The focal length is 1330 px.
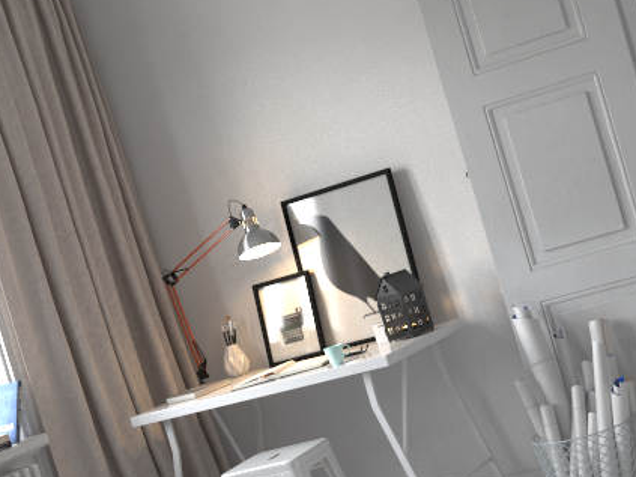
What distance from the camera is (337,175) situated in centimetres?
514

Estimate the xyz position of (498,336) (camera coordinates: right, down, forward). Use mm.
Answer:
(670, 363, 4910)

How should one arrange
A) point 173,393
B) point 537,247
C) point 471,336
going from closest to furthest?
point 537,247 < point 471,336 < point 173,393

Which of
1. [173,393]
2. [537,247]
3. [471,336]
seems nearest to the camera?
[537,247]

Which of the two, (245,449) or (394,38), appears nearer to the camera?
(394,38)

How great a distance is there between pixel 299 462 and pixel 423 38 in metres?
1.61

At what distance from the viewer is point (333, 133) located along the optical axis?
5.13 m

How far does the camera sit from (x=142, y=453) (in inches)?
202

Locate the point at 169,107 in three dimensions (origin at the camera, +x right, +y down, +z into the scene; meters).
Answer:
(-0.60, -0.53, 5.47)

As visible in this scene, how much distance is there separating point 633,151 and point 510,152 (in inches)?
17.0

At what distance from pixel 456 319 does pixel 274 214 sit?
88cm

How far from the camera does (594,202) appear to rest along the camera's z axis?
4.56 m

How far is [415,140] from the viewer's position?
4.97 meters

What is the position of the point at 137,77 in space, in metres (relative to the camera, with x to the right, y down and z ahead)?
(-0.73, -0.66, 5.53)

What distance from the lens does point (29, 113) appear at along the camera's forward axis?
5136mm

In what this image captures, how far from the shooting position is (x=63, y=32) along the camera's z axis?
5482mm

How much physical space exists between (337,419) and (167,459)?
0.68 metres

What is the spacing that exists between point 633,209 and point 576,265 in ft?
0.91

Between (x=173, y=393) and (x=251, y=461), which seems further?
(x=173, y=393)

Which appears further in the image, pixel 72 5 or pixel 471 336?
pixel 72 5

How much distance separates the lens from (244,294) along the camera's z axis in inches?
214

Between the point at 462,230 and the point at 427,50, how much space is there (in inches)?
26.6

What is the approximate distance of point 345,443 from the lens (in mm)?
5292
